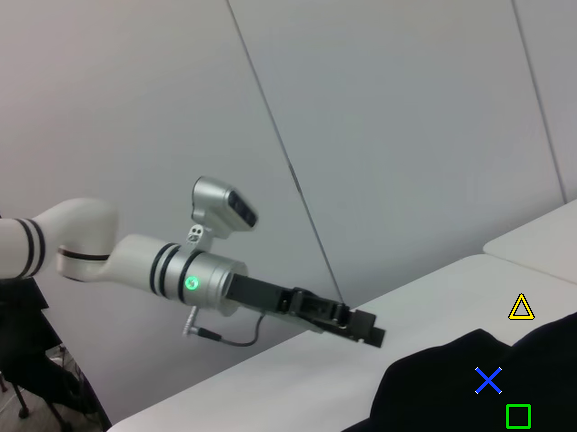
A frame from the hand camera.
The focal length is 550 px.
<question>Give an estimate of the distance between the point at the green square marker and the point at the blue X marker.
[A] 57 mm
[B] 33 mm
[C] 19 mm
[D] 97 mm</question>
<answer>A</answer>
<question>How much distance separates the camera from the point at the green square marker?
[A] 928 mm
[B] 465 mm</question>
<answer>B</answer>
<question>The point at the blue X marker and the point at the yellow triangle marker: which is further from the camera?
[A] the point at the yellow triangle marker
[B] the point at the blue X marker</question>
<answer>A</answer>
